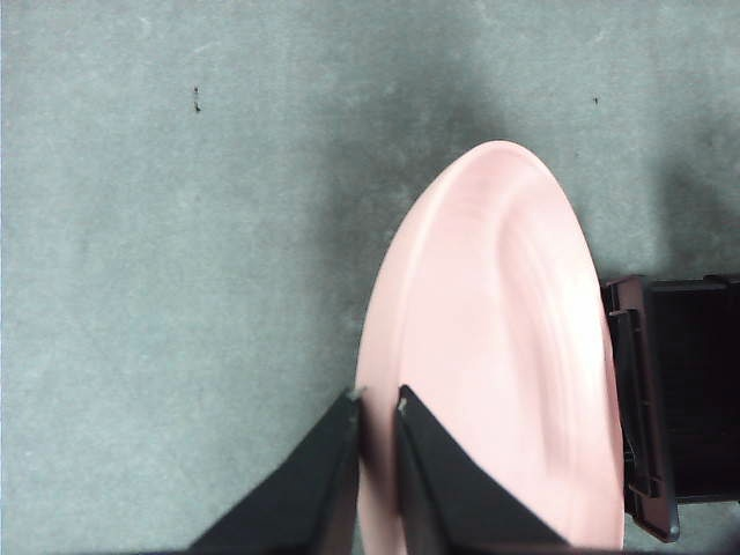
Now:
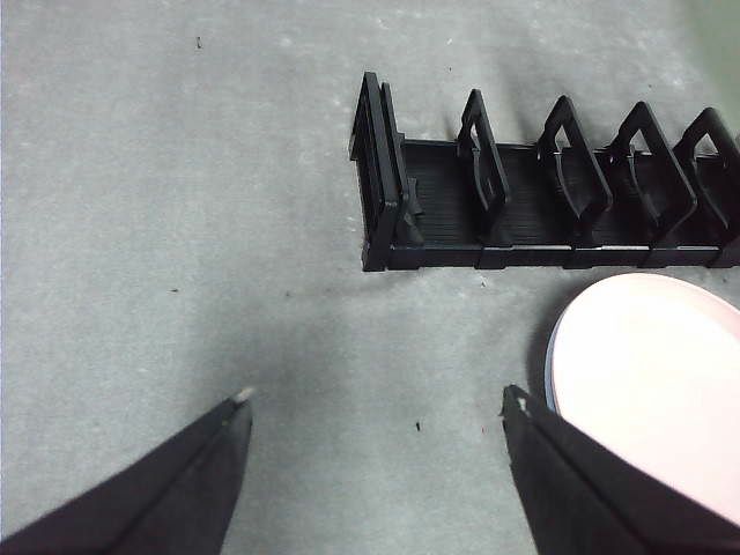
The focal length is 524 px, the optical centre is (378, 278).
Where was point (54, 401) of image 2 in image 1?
out of view
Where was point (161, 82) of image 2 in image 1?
[146, 193]
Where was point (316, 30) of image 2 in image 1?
[374, 48]
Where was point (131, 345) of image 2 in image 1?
out of view
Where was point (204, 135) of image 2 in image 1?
[209, 290]
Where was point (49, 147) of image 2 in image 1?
[11, 331]
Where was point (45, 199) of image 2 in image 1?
[16, 420]
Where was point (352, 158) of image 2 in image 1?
hidden
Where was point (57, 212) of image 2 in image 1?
[31, 441]
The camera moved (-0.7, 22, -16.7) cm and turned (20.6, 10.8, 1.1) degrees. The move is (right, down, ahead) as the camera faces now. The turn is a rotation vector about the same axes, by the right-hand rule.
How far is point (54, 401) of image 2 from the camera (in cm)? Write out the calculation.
Match in image 1: out of view, so can't triangulate
Depth by eye ≈ 29.8 cm
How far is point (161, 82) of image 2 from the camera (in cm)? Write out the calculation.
Match in image 1: (146, 193)
Lens distortion: small
Corrected for the turn = (146, 193) rotated by (-20.6, -10.8, -1.1) degrees = (12, 391)
Disparity in y = 391 − 82 = 309 px
Pixels from centre = 391 − 278 = 113 px
Depth = (focal length × move down − pixels from centre × move ahead) ÷ disparity = (524 × 22 − 113 × (-16.7)) ÷ 309 = (11528 − (-1887.1)) ÷ 309 = 13415.1 ÷ 309 = 43.4 cm
